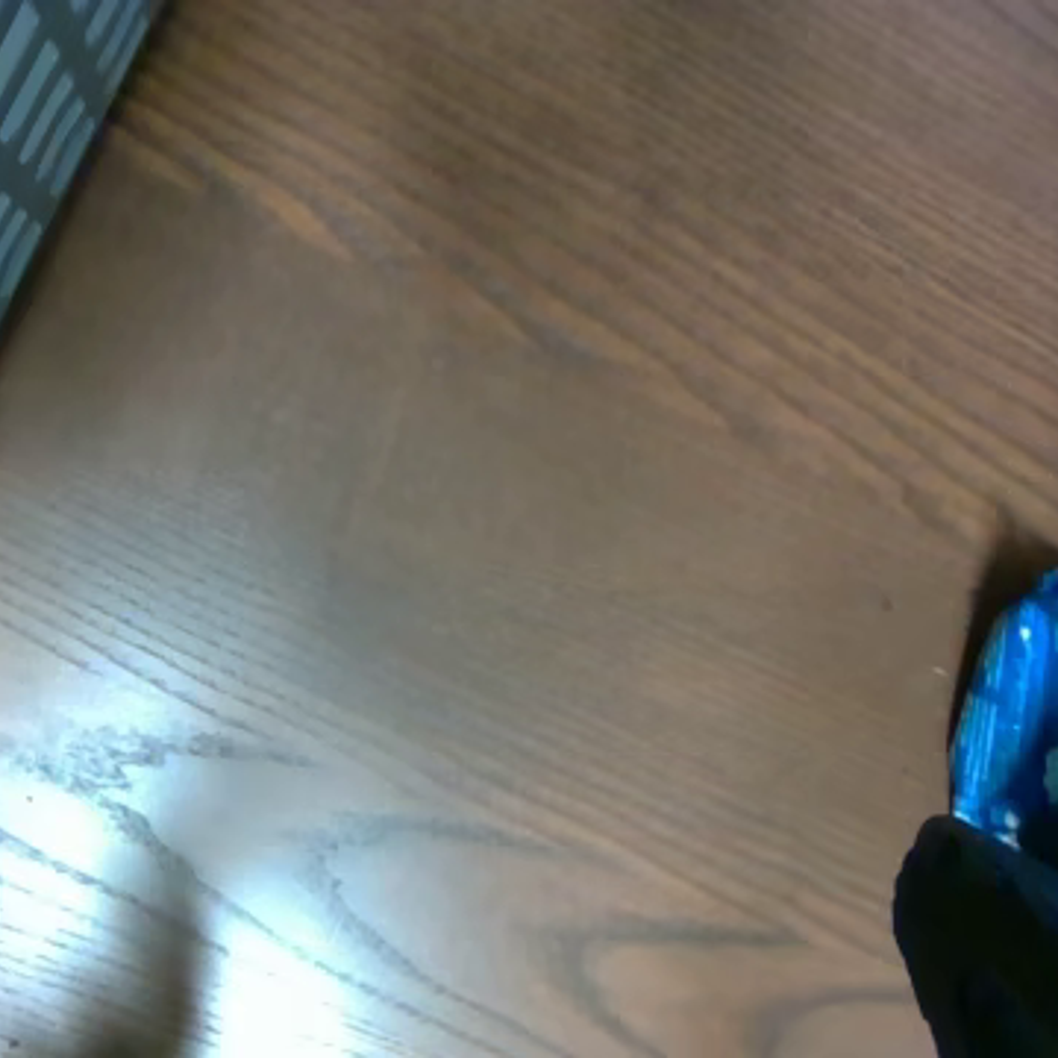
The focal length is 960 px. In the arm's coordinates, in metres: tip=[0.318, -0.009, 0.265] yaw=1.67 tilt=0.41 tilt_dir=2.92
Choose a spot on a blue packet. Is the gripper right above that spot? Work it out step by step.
Blue packet: pixel (1030, 762)
Going straight down, the gripper lands at: (339, 571)
Error right in the picture ≈ 0.277 m
Error up in the picture ≈ -0.077 m
Picture right, in the arm's axes = (cos(yaw), sin(yaw)) = (cos(1.67), sin(1.67)) = (-0.099, 0.995)
Picture up, in the arm's axes = (-sin(yaw), cos(yaw)) = (-0.995, -0.099)
Move = error right × picture right + error up × picture up = 0.277 × (-0.099, 0.995) + (-0.077) × (-0.995, -0.099) = (0.049, 0.283) m
Target = tip + move = (0.318, -0.009) + (0.049, 0.283) = (0.367, 0.274) m
Length of the move = √(0.049² + 0.283²) = 0.287 m
Lined up (within 0.02 m)? 0.287 ≥ 0.02, so no
